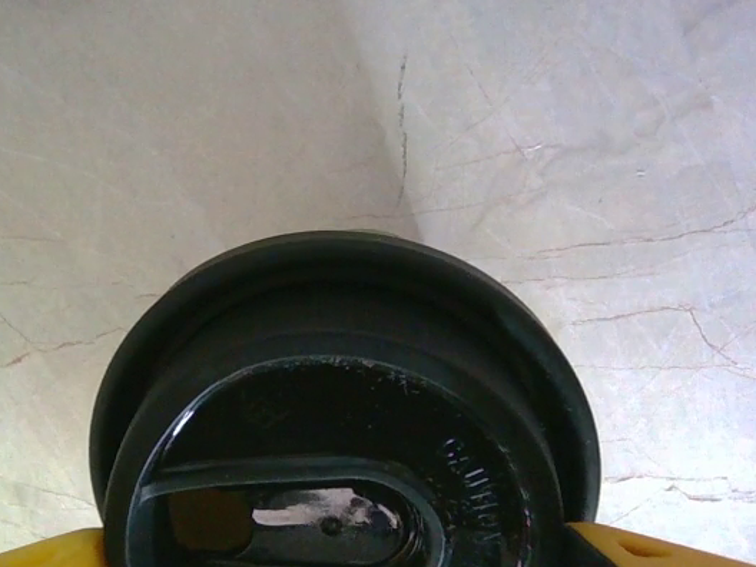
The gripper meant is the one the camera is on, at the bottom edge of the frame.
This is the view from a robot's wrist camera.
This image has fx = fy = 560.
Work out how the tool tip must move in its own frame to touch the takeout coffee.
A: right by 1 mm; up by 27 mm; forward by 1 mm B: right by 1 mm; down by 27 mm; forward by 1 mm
A: right by 1 mm; up by 27 mm; forward by 1 mm
